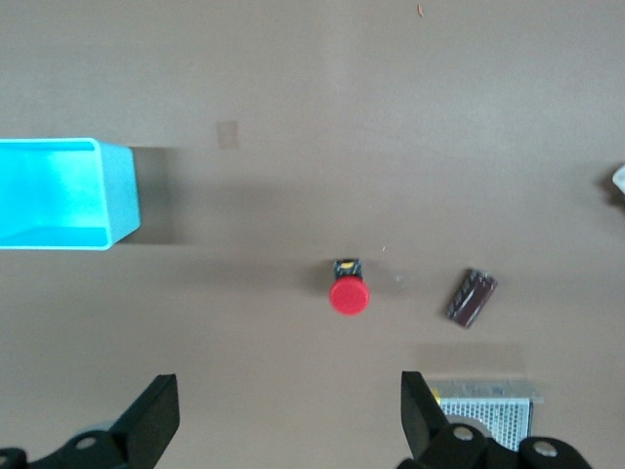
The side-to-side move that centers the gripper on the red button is 4 cm right.
